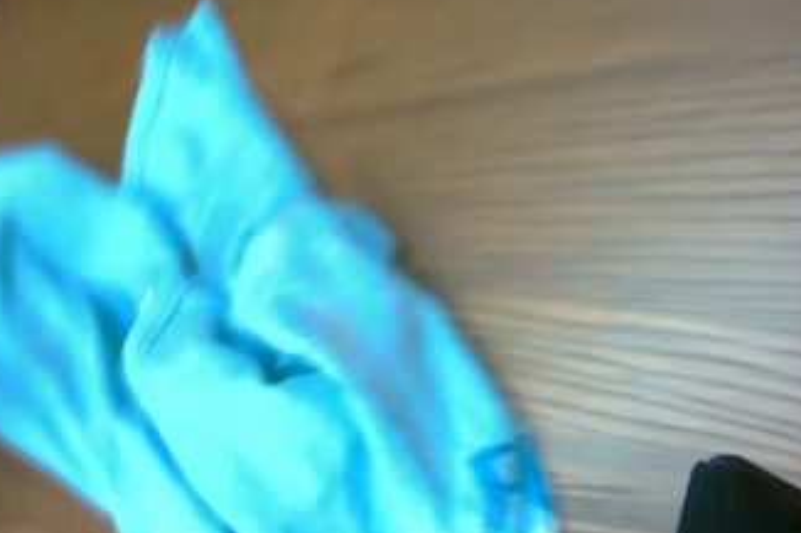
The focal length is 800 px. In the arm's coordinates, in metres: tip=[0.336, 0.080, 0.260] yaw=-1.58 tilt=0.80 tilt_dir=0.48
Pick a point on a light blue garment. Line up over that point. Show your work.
Light blue garment: pixel (173, 325)
Where the gripper would land: (597, 438)
Gap right in the image ≈ -0.183 m
Gap up in the image ≈ 0.050 m
Image right, in the arm's axes = (cos(yaw), sin(yaw)) = (cos(-1.58), sin(-1.58)) = (-0.009, -1.000)
Image up, in the arm's axes = (-sin(yaw), cos(yaw)) = (1.000, -0.009)
Move = gap right × image right + gap up × image up = -0.183 × (-0.009, -1.000) + 0.050 × (1.000, -0.009) = (0.052, 0.183) m
New position = tip + move = (0.336, 0.080) + (0.052, 0.183) = (0.388, 0.263) m
Distance to move = √(0.052² + 0.183²) = 0.190 m
Lined up before moving (within 0.02 m)? 0.190 ≥ 0.02, so no
